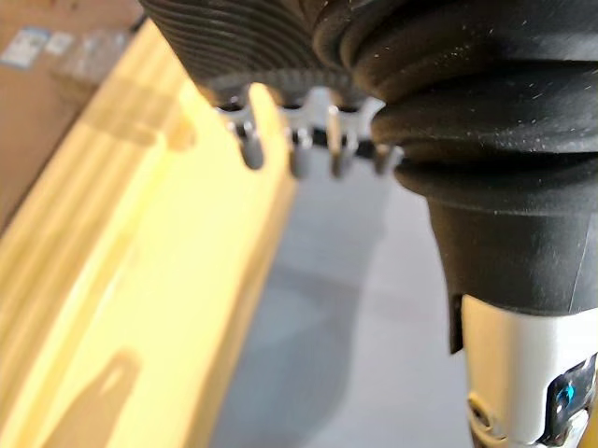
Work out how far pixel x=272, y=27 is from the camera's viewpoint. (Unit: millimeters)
73
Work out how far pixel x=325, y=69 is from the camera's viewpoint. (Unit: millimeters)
84
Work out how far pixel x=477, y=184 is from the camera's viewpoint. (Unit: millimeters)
51
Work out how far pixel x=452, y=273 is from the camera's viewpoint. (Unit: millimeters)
66
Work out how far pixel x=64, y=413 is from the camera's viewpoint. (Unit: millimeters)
141
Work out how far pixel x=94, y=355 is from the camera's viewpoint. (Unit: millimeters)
155
